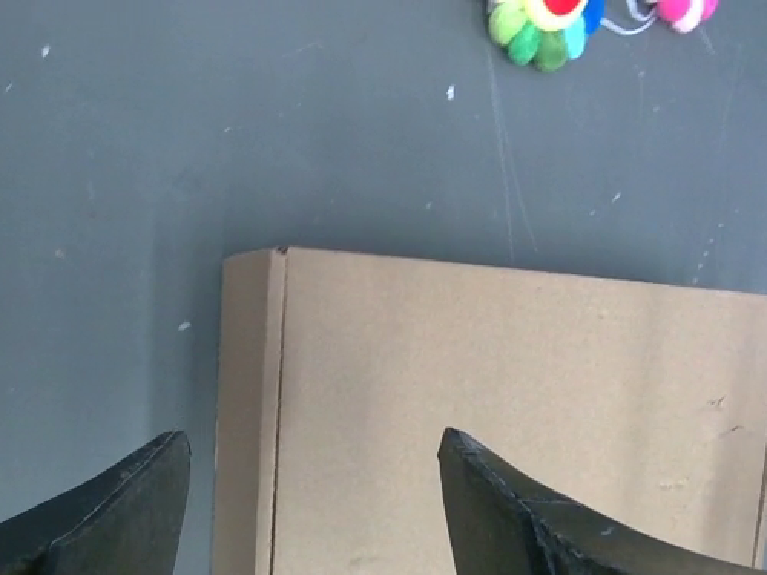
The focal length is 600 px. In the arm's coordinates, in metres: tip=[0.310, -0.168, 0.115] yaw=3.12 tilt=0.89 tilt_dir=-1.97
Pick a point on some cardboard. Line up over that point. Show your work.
Cardboard: pixel (629, 394)
Where the gripper would land: (252, 420)
Gap right in the image ≈ 0.161 m
Gap up in the image ≈ 0.001 m
Image right, in the arm's axes = (cos(yaw), sin(yaw)) = (cos(3.12), sin(3.12)) = (-1.000, 0.022)
Image up, in the arm's axes = (-sin(yaw), cos(yaw)) = (-0.022, -1.000)
Move = gap right · image right + gap up · image up = 0.161 · (-1.000, 0.022) + 0.001 · (-0.022, -1.000) = (-0.161, 0.003) m
New position = tip + move = (0.310, -0.168) + (-0.161, 0.003) = (0.149, -0.165) m
Distance to move = √((-0.161)² + 0.003²) = 0.161 m
Lined up to begin with (within 0.02 m)? 0.161 ≥ 0.02, so no
